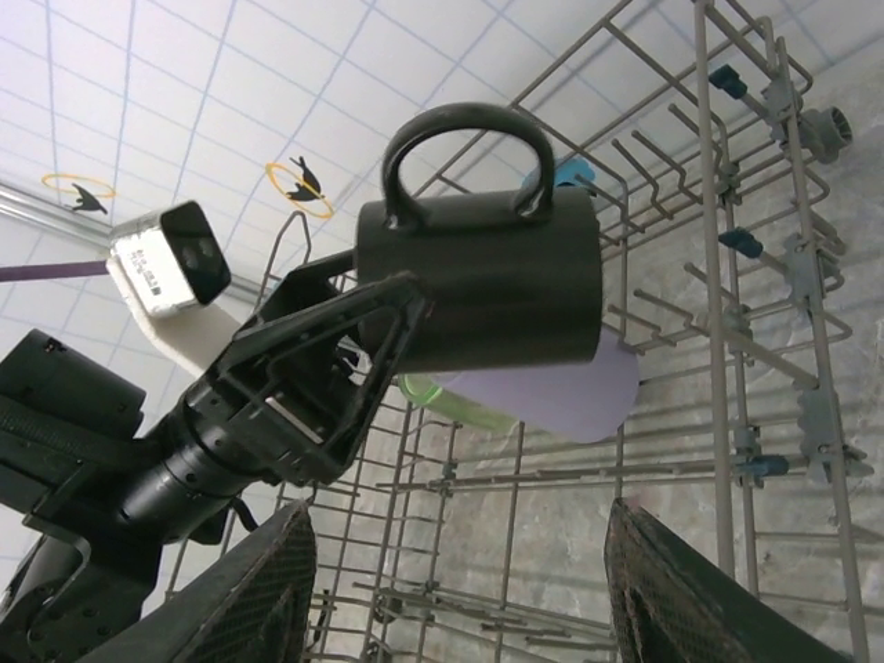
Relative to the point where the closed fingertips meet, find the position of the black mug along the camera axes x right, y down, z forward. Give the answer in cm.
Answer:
(2.1, -6.2, 11.4)
